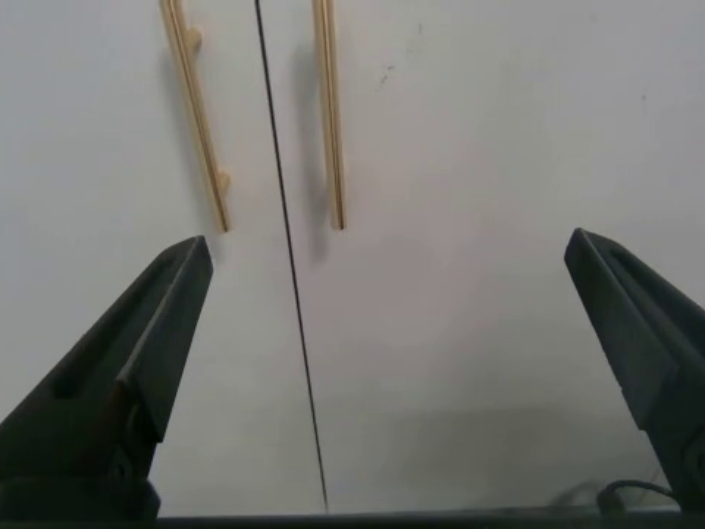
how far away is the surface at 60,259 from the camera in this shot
roughly 34.2 centimeters
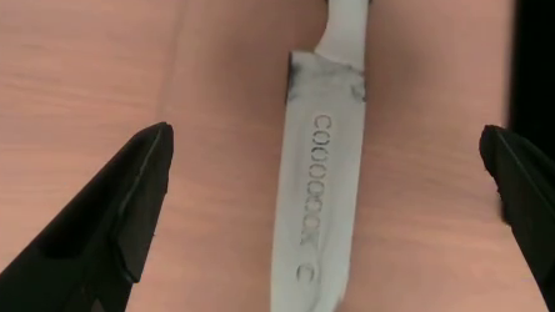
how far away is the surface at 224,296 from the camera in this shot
roughly 22.7 centimeters
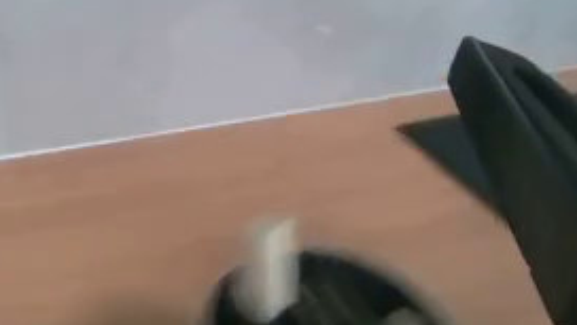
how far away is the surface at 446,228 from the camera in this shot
roughly 84.4 centimeters
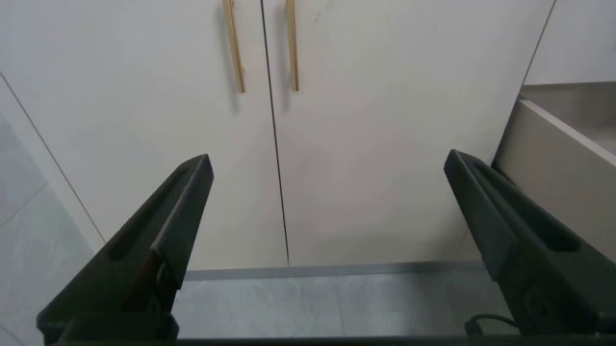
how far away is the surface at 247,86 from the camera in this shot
roughly 48.1 centimeters
